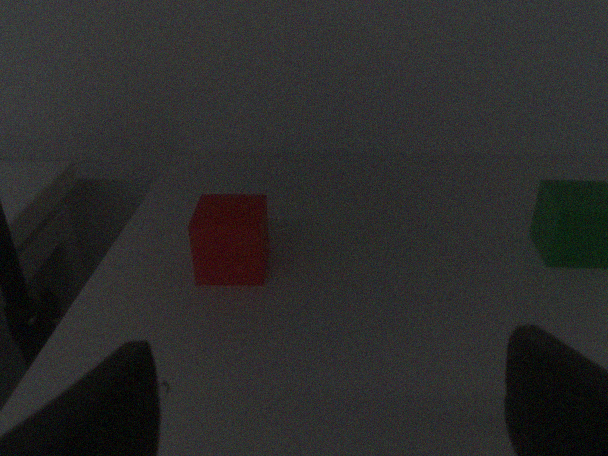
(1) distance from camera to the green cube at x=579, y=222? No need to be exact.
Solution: 16 inches
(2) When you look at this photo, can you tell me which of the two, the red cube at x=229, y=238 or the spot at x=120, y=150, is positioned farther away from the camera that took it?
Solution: The spot at x=120, y=150
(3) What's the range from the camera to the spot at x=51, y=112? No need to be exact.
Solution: 25 inches
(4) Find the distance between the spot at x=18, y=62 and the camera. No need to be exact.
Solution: 24 inches
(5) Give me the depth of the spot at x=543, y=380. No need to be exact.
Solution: 4 inches
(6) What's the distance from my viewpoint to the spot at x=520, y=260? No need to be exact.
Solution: 18 inches
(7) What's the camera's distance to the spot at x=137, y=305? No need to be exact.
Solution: 16 inches
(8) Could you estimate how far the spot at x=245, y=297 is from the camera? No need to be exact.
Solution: 16 inches
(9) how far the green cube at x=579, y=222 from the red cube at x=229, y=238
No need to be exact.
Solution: 10 inches
